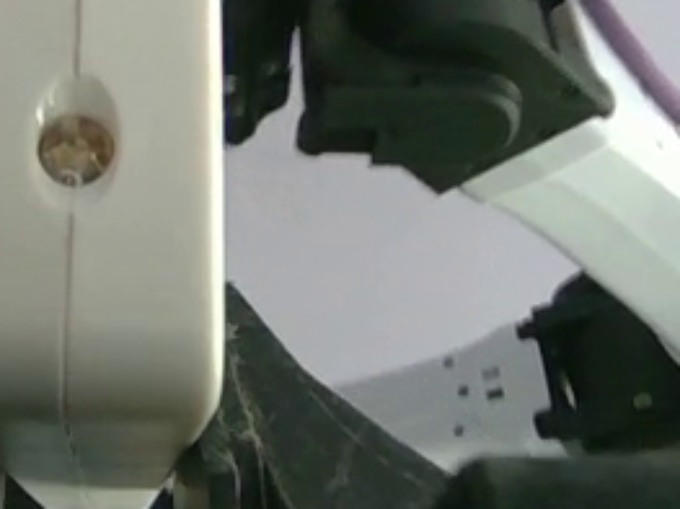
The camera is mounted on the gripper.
<question>Measure the spot at pixel (456,34) to the spot at pixel (404,425), straight line. I need it in millimetres. Format: JSON</question>
<answer>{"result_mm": 274}</answer>
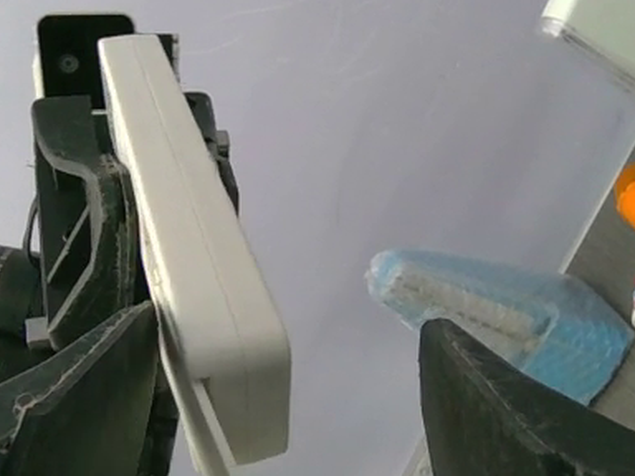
<question>Measure the spot at pixel (505,379) to the spot at pixel (629,458), straight line. I need it in millimetres. Format: JSON</question>
<answer>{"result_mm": 31}</answer>
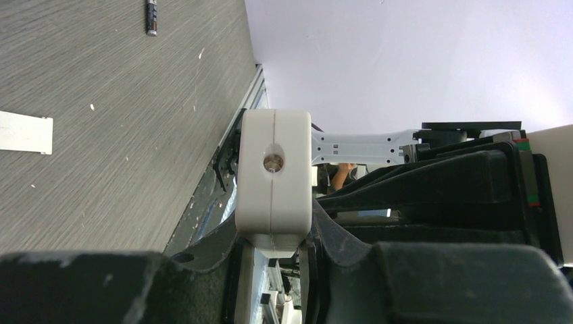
<question>Measure the spot at pixel (294,167) to the spot at pixel (178,249), straight line. I need it in millimetres. Format: JSON</question>
<answer>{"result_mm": 38}</answer>
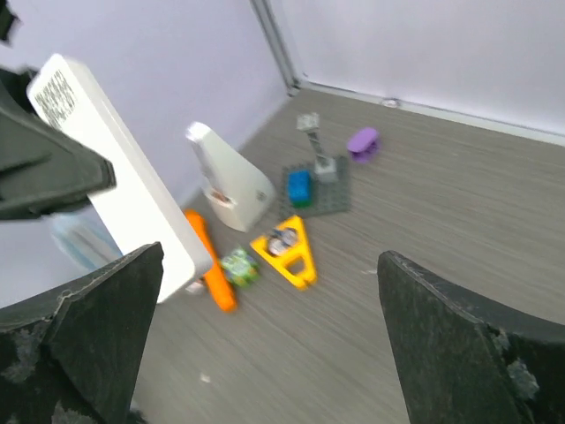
<question>Measure the spot at pixel (504,141) to the spot at pixel (71,383), straight line. I need it in millimetres. Format: JSON</question>
<answer>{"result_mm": 700}</answer>
